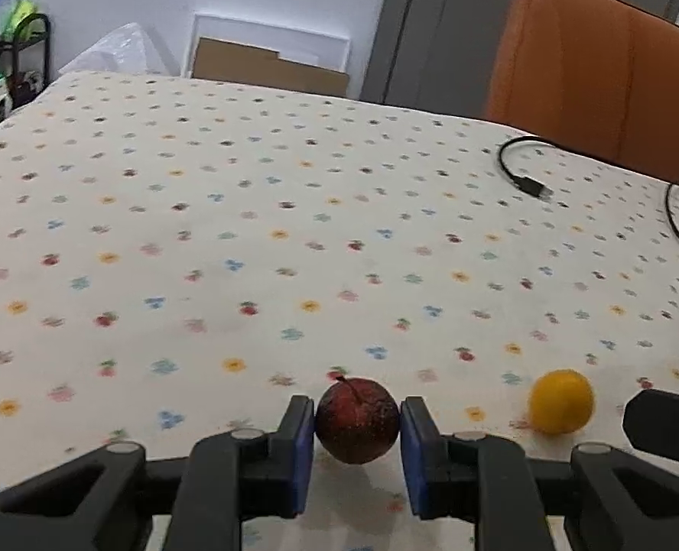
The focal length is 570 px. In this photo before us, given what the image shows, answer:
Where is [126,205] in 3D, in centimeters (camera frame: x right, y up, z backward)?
(-10.4, 3.4, -26.4)

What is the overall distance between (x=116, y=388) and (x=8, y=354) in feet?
0.144

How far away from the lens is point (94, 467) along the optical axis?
3.45 inches

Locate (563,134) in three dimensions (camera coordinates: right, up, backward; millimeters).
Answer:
(228, 145, -541)

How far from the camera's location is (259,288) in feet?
0.769

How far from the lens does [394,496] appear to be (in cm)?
16.6

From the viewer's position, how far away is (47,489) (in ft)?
0.257

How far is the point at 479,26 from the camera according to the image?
147.4cm

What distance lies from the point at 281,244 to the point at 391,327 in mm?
68

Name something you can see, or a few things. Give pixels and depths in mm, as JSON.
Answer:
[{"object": "tablecloth", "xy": [136, 240], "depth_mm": 244}, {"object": "dark red plum", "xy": [358, 420], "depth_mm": 142}]

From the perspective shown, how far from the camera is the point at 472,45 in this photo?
150.6 centimetres

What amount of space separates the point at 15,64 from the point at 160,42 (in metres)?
0.440

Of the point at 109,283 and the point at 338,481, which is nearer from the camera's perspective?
the point at 338,481

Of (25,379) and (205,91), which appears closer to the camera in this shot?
(25,379)

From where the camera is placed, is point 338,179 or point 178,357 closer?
point 178,357

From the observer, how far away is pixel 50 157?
11.34 inches

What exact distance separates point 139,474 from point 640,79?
0.701 m

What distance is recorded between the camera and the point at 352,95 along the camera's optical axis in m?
1.607
